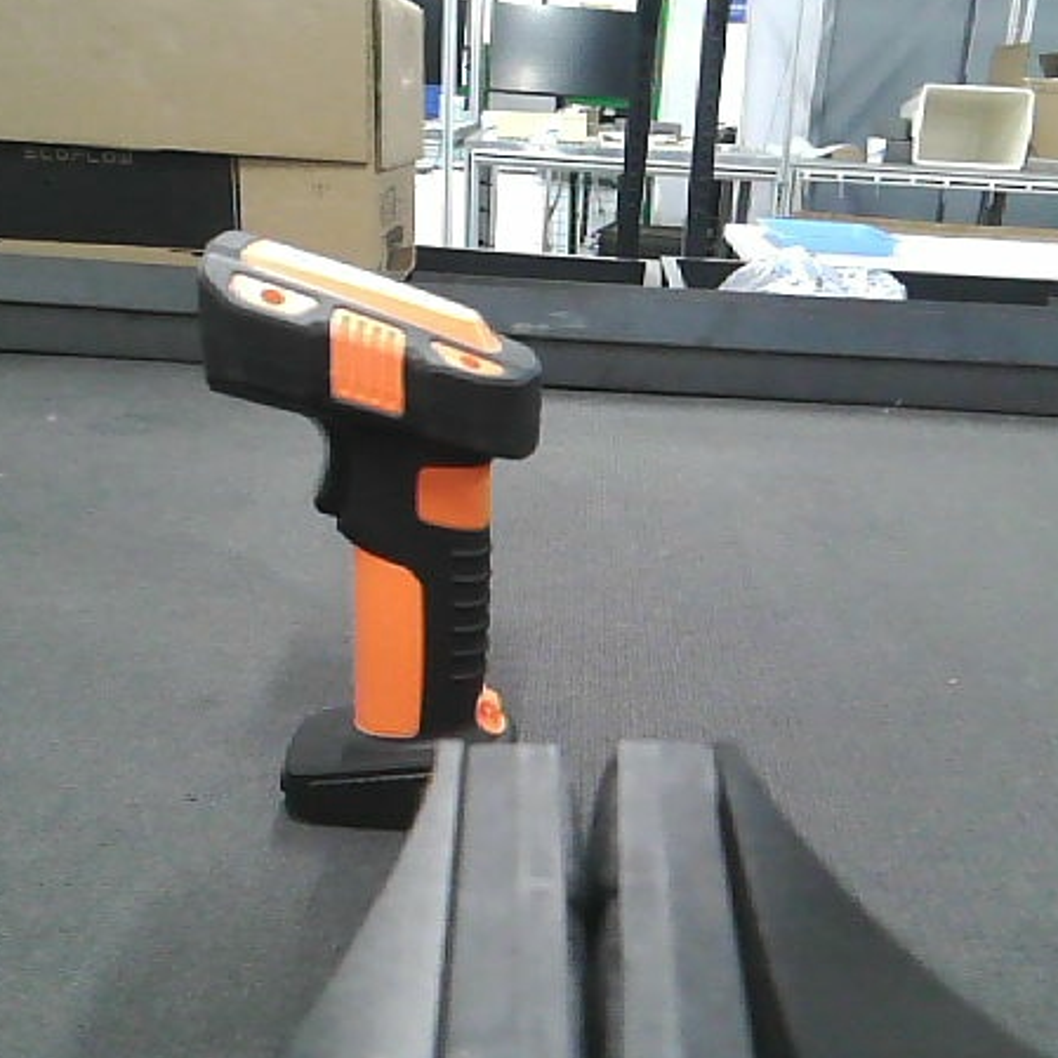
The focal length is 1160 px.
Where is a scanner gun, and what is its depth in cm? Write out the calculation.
Location: (385, 512)
Edges: (369, 272), (369, 825)
Span in pixels = 825 - 272 = 553 px
Real span ≈ 17.9 cm
Depth = focal length * real span / span in pixels = 1160 * 17.9 / 553 = 37.5 cm
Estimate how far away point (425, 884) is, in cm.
9.1
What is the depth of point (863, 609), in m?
0.570
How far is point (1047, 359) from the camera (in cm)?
91.6
